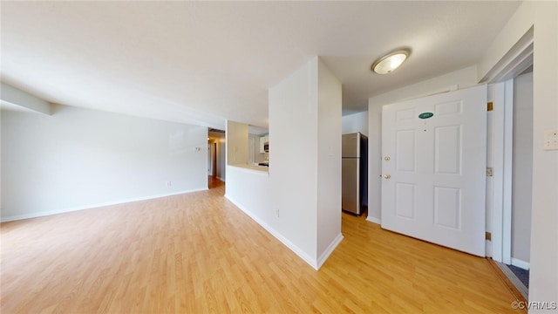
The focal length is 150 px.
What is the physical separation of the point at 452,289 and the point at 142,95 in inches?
178

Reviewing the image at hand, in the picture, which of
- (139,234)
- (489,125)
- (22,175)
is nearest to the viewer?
(489,125)

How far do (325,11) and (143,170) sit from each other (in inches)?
203

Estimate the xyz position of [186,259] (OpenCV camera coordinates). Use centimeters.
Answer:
(-105, 116, 174)

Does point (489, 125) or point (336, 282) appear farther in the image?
point (489, 125)

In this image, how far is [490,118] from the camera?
65.3 inches

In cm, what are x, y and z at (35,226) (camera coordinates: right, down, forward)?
(-415, 118, 262)

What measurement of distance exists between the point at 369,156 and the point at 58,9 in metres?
3.65

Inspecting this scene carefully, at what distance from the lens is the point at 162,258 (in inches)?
68.9

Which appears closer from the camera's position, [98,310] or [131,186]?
[98,310]

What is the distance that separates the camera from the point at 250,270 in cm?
156

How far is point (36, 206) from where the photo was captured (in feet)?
9.92

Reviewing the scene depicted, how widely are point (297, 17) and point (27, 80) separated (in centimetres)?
374

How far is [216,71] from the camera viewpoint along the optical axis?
73.5 inches

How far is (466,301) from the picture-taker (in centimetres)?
120

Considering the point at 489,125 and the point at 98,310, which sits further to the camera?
the point at 489,125

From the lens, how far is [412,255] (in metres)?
1.76

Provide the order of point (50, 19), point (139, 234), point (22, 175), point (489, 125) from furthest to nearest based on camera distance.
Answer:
point (22, 175), point (139, 234), point (489, 125), point (50, 19)

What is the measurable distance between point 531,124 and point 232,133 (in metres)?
4.72

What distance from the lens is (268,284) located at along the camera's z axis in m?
1.38

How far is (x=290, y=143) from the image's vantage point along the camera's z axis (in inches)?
75.9

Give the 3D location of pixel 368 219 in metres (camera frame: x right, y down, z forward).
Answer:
(1.55, 1.08, 2.66)

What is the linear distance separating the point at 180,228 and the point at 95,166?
2974 millimetres
